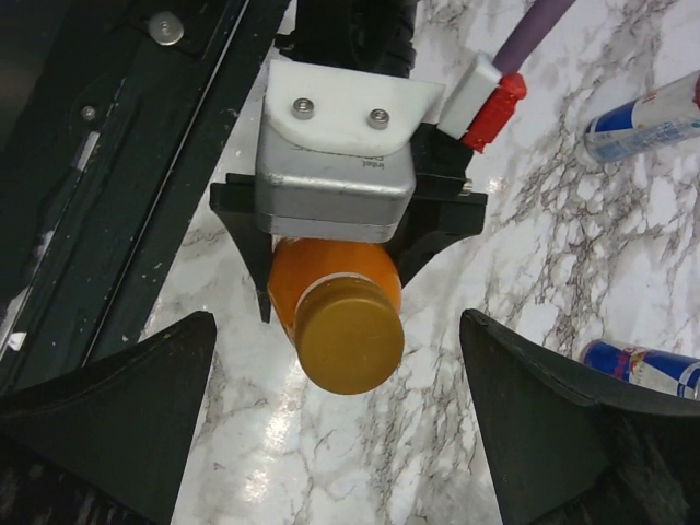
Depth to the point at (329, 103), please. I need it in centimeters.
Roughly 11.4 cm from the viewpoint.
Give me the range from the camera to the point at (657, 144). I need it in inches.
About 15.5 in.
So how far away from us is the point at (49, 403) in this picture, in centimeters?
The depth is 7.6 cm.
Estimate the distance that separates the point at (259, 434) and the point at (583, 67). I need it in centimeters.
Close to 50.9 cm.
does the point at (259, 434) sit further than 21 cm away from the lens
yes
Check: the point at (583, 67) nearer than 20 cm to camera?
no
